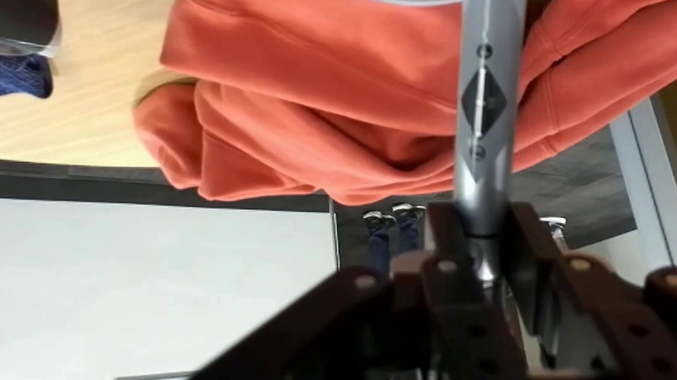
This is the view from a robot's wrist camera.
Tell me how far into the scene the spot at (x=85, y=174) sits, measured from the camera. approximately 2.76 meters
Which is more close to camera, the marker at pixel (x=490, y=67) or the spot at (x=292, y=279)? the marker at pixel (x=490, y=67)
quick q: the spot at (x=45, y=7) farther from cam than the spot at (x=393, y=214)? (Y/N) N
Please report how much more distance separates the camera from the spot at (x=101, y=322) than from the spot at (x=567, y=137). approximately 2.16 meters
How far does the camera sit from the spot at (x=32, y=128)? approximately 0.53 meters
